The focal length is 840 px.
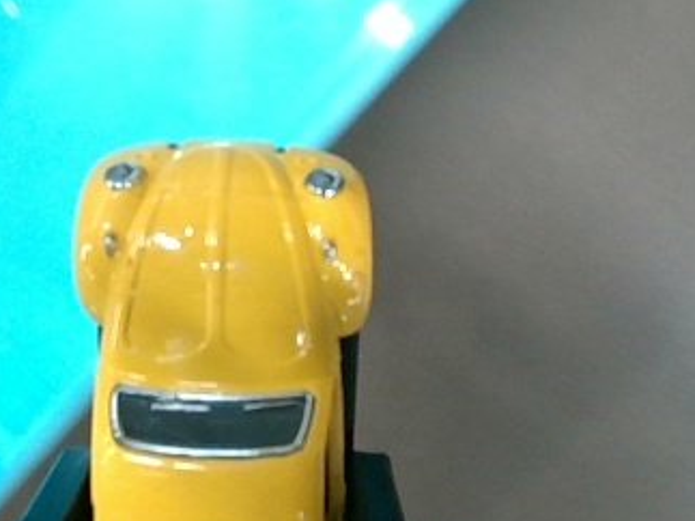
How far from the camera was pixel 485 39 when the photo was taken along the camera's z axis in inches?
11.93

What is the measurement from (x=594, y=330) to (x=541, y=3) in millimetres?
124

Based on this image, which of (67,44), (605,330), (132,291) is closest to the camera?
(132,291)

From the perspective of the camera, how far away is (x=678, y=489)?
341 mm

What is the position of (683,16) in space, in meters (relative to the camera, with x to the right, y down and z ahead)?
(0.118, -0.087, 0.300)

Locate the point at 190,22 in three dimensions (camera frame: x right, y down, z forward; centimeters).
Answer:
(-5.8, -8.8, 30.2)

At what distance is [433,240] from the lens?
320mm

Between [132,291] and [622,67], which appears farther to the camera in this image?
[622,67]

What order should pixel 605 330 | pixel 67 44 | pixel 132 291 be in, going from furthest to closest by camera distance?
pixel 605 330 → pixel 67 44 → pixel 132 291

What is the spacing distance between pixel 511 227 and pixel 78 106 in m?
0.170

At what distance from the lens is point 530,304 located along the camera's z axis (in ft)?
1.067

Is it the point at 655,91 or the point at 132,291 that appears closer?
the point at 132,291

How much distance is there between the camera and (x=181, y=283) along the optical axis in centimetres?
12.4

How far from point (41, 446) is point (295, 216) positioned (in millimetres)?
191

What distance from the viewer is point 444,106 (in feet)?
1.013

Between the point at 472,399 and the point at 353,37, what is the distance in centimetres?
14.6

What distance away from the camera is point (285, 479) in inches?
5.00

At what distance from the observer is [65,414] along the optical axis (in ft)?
0.923

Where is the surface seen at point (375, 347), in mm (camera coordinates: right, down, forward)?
(10, 34, 330)

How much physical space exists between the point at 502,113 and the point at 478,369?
0.099 metres

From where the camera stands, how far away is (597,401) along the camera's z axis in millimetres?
334

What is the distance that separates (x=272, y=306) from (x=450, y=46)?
0.204m

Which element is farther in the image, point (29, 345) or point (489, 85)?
point (29, 345)
